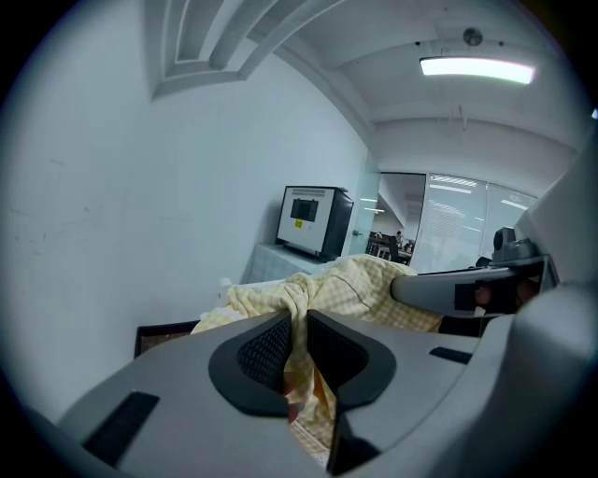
Which is nearest the camera out of the spot at 360,192 and the spot at 398,208?
Answer: the spot at 360,192
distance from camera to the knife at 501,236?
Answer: knife not visible
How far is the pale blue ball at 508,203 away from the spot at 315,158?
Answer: no pale blue ball in this image
Give the pixel coordinates of any cloth.
Answer: 327,289
Between the spot at 351,136 and the spot at 187,207, what's the distance?
Answer: approx. 2.14 meters
